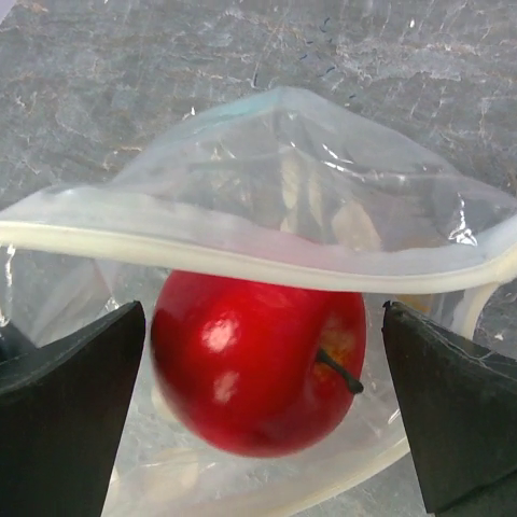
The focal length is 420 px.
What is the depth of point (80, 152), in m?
0.410
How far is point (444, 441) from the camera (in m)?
0.098
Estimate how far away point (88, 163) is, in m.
0.402
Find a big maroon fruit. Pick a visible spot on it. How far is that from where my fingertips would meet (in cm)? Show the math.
Where the fingertips would meet: at (261, 307), depth ≈ 14.9 cm
Big maroon fruit: at (259, 361), depth ≈ 12.4 cm
Ahead = object depth - fingertip depth = 12.4 - 14.9 = -2.5 cm
Right of the fingertips ≈ -0.1 cm
Down from the fingertips ≈ 1.3 cm
Distance = sqrt(ahead^2 + right^2 + down^2) = sqrt((-2.5)^2 + (-0.1)^2 + 1.3^2) = 2.8 cm
